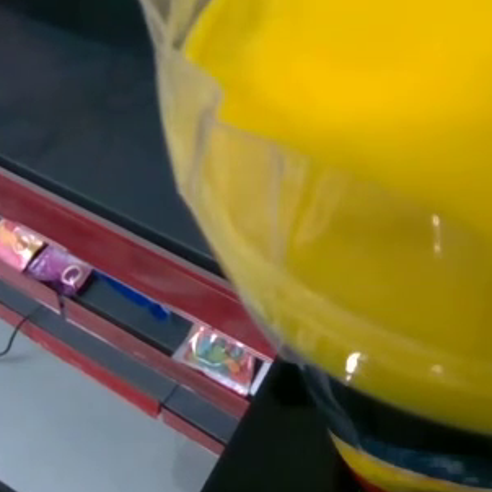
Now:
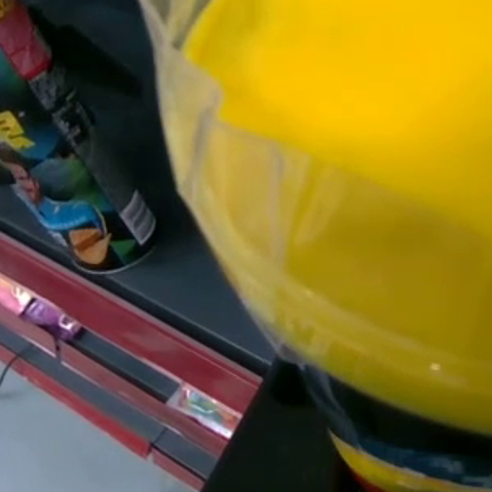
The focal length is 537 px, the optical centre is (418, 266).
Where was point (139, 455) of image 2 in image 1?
[149, 415]
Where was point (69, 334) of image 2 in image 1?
[72, 290]
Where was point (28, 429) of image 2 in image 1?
[39, 391]
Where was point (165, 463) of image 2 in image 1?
[176, 423]
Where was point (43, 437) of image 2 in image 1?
[54, 398]
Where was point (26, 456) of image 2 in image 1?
[39, 418]
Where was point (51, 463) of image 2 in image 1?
[63, 424]
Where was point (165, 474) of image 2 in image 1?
[176, 434]
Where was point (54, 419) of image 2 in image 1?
[64, 381]
